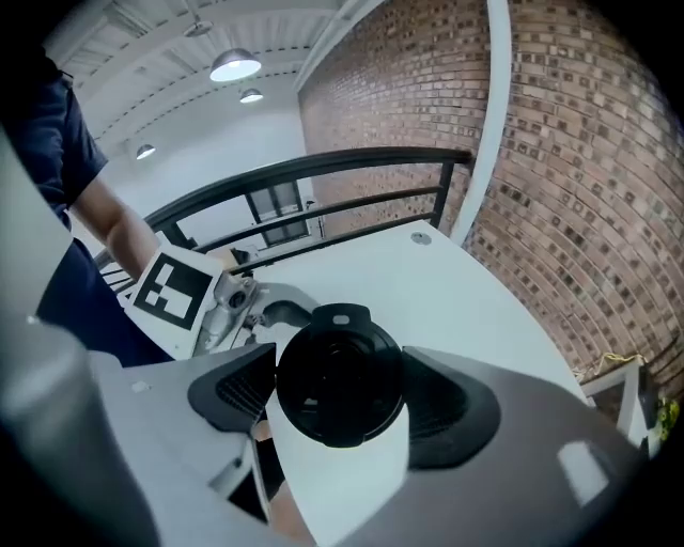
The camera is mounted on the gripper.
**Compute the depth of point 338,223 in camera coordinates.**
Its depth is about 3.234 meters.

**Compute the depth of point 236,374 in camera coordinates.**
Its depth is about 0.061 meters.

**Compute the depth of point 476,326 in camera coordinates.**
Its depth is about 0.262 meters.

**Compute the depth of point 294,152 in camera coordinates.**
Its depth is about 3.926 meters.

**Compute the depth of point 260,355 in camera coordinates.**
Its depth is about 0.082 meters.

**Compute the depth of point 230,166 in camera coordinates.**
Its depth is about 3.244 meters.

